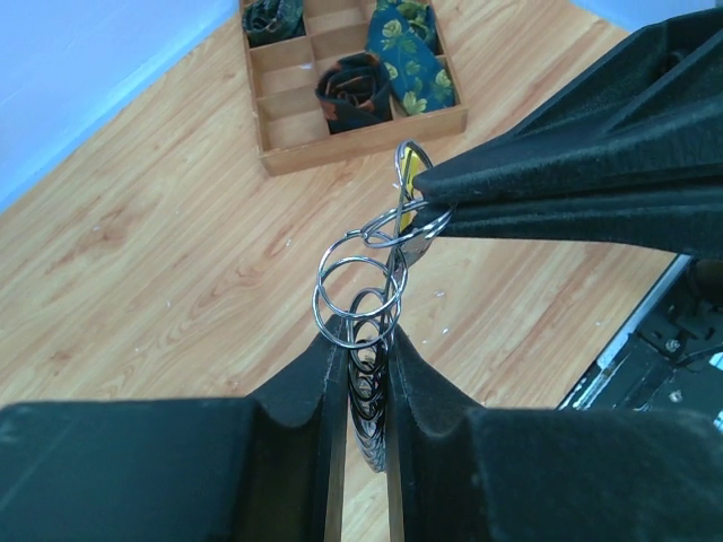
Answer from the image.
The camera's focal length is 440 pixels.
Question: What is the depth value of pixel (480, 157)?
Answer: About 10.0 centimetres

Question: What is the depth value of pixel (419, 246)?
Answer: About 10.5 centimetres

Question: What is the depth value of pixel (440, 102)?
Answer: About 56.4 centimetres

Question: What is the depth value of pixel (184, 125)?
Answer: About 62.6 centimetres

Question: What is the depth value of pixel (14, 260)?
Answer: About 58.7 centimetres

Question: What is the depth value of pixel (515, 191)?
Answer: About 9.0 centimetres

